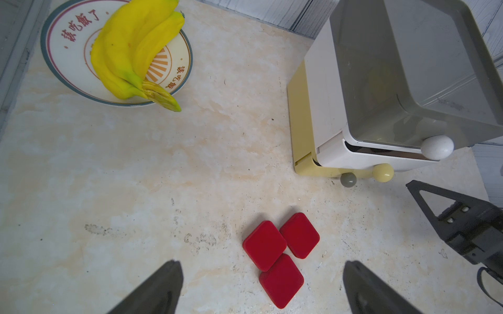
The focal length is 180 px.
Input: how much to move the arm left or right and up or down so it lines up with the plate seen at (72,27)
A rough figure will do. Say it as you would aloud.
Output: Left twenty-nine centimetres, then up fourteen centimetres
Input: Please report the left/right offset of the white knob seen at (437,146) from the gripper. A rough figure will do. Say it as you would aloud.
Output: Right twenty-one centimetres
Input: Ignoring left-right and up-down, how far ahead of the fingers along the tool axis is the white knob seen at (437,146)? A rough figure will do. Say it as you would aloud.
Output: Thirteen centimetres
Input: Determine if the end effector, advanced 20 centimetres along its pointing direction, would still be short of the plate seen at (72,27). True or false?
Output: True
